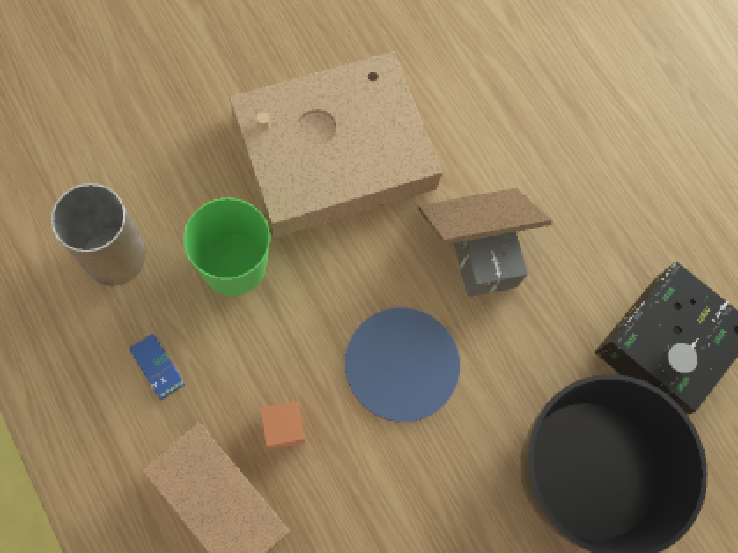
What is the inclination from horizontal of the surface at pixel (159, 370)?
0 deg

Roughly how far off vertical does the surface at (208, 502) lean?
90 deg

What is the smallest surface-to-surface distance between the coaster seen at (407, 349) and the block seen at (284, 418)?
5 centimeters

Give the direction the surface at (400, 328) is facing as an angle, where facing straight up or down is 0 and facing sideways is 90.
0 deg

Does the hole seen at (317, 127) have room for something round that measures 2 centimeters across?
yes

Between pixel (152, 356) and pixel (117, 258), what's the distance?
10 centimeters

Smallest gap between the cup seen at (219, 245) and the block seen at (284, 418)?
11 centimeters

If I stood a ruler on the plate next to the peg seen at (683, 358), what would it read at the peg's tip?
2 centimeters

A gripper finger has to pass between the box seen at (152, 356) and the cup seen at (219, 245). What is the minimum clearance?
7 centimeters

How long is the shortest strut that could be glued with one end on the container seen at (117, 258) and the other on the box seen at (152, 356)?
6 centimeters

